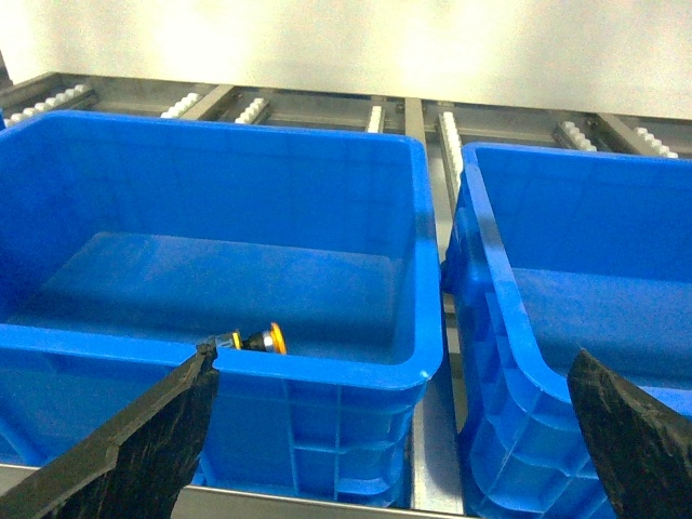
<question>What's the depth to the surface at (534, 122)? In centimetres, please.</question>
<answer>Roughly 106.0 centimetres</answer>
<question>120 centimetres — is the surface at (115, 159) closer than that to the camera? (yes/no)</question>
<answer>Yes</answer>
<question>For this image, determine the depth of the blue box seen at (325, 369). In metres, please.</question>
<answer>Roughly 0.218 metres</answer>
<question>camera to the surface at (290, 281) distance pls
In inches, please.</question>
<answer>Roughly 20.4 inches</answer>
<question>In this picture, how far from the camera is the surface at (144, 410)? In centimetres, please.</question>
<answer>Roughly 7.7 centimetres</answer>
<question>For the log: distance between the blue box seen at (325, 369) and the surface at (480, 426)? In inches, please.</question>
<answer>Roughly 5.7 inches</answer>
